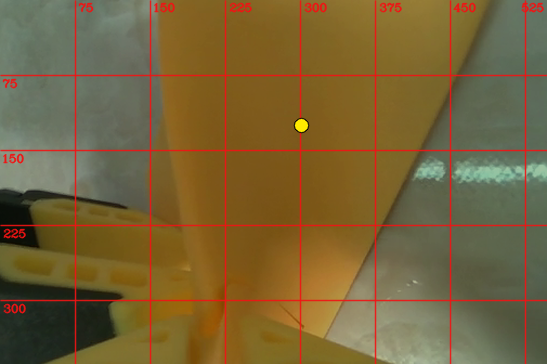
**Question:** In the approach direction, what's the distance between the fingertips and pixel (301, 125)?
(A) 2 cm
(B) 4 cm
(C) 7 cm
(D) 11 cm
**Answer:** B

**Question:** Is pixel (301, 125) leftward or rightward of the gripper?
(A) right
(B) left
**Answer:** A

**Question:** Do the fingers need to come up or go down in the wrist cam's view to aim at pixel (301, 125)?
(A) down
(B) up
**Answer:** B

